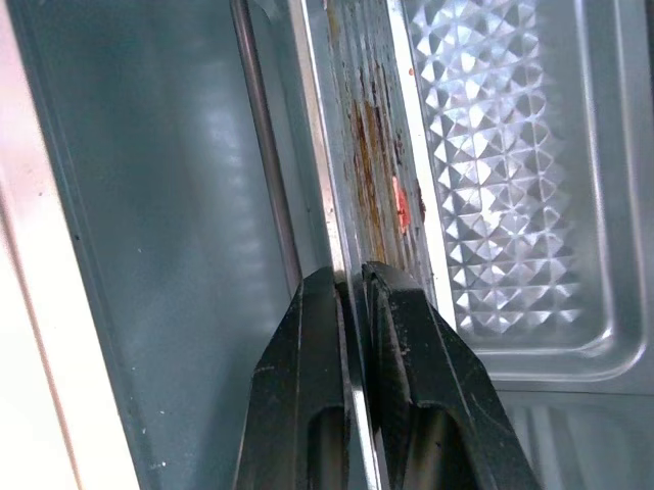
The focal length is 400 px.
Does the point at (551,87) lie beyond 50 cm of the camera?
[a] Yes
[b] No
b
